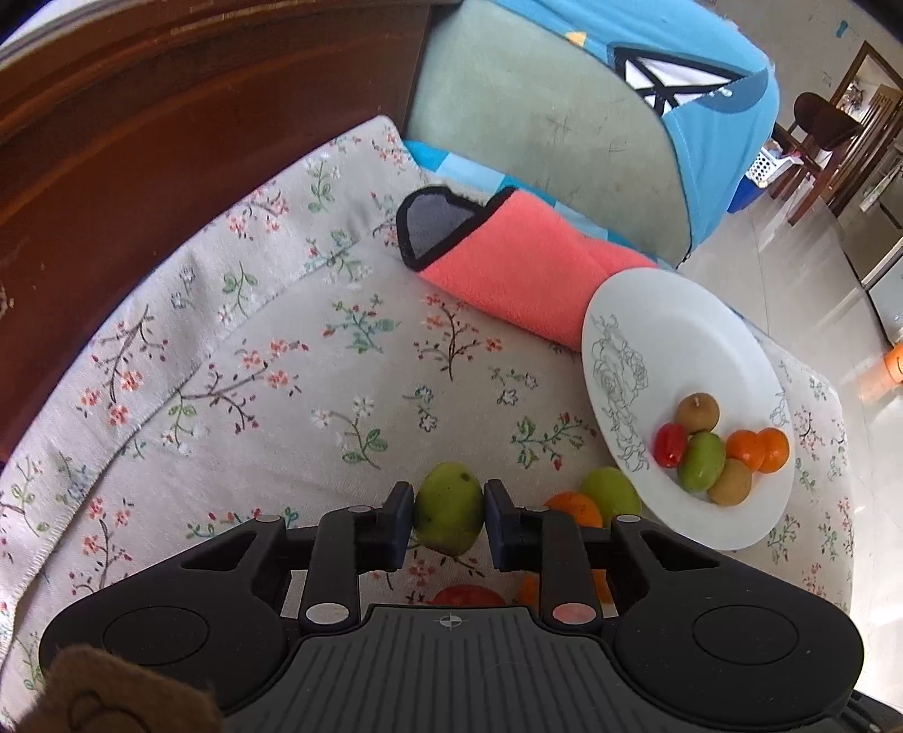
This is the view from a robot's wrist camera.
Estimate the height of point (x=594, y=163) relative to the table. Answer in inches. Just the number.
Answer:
1.6
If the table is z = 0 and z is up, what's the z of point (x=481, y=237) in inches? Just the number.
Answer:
1.3
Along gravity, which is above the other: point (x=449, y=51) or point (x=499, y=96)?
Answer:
point (x=449, y=51)
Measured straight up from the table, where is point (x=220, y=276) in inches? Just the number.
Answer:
0.7
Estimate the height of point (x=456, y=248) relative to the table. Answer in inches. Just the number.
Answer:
1.2
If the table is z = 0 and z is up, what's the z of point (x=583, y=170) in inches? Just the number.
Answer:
1.2
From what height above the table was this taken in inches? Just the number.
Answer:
7.3
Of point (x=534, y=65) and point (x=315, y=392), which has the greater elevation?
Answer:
point (x=534, y=65)
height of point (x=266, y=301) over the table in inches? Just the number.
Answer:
0.0
